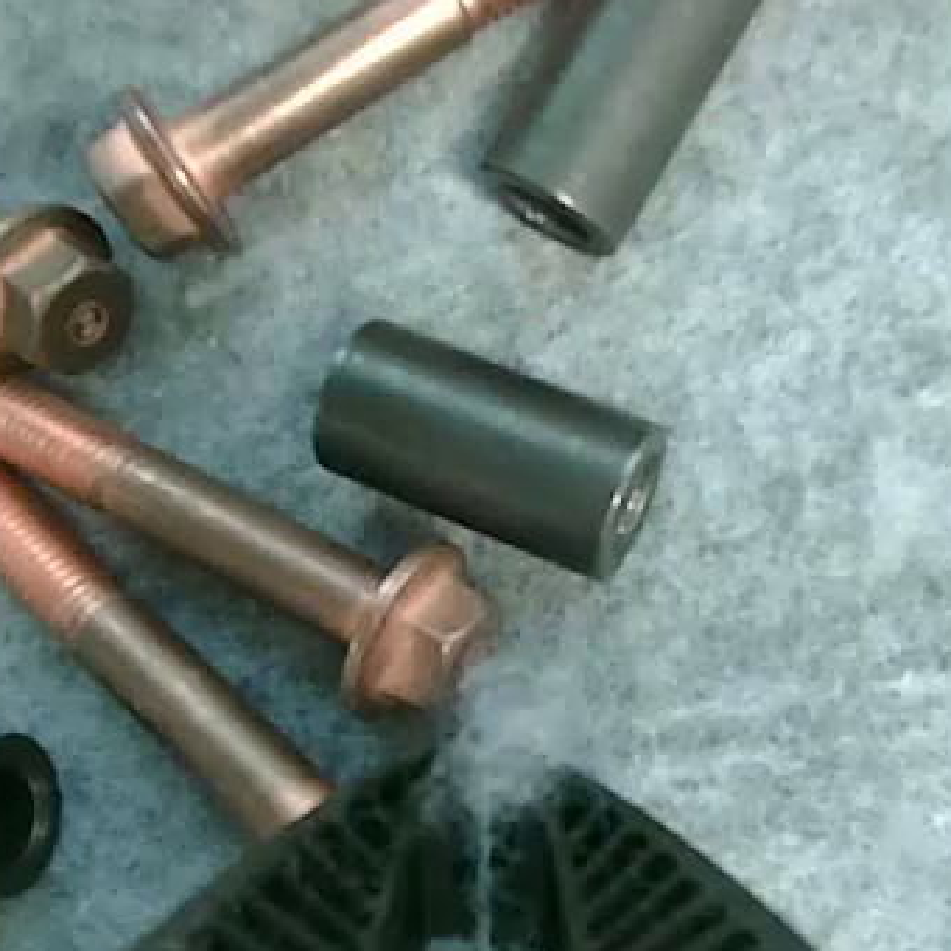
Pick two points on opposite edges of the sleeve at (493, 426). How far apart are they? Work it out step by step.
Actual span ≈ 1.6 cm
Opposite edges: (455, 521), (516, 371)
Apparent span = √((516 − 455)² + (521 − 371)²) = 162 px
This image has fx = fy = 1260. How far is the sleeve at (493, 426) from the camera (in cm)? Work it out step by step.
Distance from the camera = focal length × actual span ÷ apparent span = 1260 × 1.6 ÷ 162 = 12.4 cm
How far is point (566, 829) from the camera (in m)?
0.117
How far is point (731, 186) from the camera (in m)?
0.144
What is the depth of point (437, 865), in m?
0.116
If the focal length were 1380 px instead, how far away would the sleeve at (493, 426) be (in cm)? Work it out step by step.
Distance from the camera = focal length × actual span ÷ apparent span = 1380 × 1.6 ÷ 162 = 13.6 cm
